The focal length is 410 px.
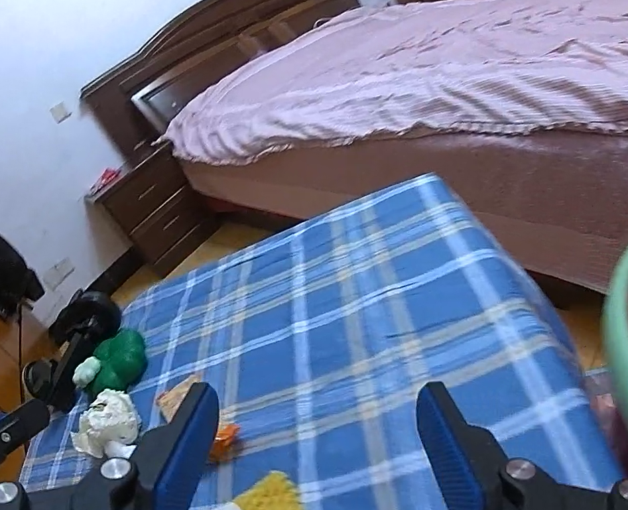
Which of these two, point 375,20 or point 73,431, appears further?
point 375,20

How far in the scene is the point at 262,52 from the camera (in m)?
2.207

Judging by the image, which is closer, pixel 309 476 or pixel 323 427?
pixel 309 476

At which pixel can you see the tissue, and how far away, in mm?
[109,420], 292 mm

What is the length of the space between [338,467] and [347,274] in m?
0.187

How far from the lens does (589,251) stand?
64.2 cm

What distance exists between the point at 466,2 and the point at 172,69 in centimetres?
160.6

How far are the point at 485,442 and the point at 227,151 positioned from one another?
1462 millimetres

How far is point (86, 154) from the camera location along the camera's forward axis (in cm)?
182.7

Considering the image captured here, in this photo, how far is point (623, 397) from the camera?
15.5cm

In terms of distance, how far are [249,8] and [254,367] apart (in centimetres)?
250.2

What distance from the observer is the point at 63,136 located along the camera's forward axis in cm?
172.5

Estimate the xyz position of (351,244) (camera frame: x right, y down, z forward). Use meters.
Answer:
(0.038, -0.011, 0.409)

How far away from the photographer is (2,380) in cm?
88.3

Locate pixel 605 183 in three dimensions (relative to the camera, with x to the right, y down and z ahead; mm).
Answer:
(489, -131, 553)

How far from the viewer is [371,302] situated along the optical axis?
332 mm

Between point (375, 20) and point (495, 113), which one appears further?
point (375, 20)

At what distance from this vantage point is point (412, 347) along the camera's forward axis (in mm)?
277
